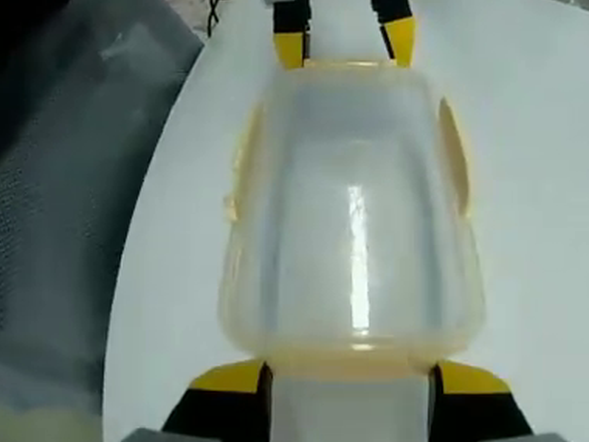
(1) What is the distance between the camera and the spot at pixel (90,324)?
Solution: 22.2 cm.
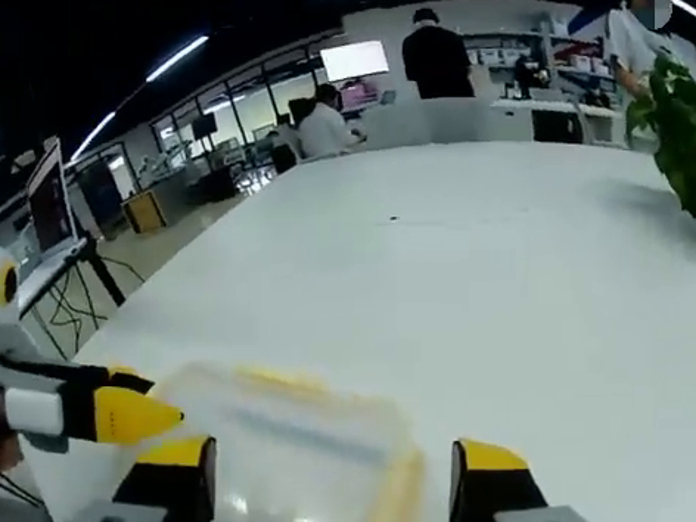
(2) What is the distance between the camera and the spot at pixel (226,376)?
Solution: 27.7 cm.
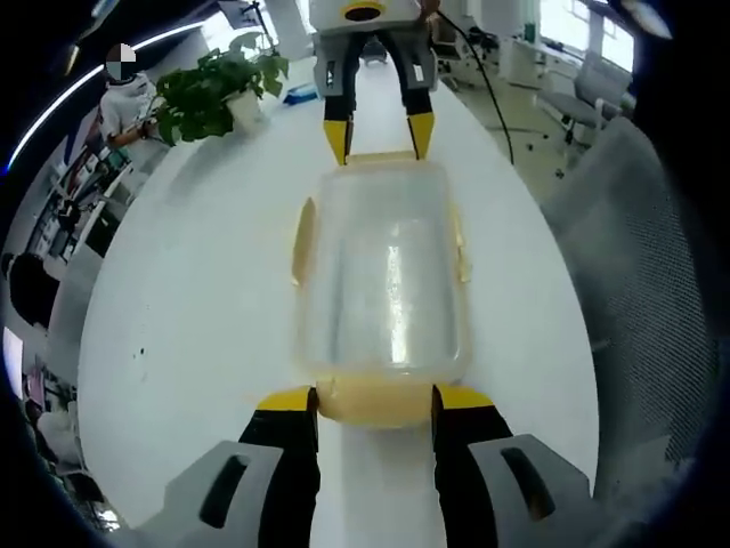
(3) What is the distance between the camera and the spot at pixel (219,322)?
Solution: 23.9 cm.
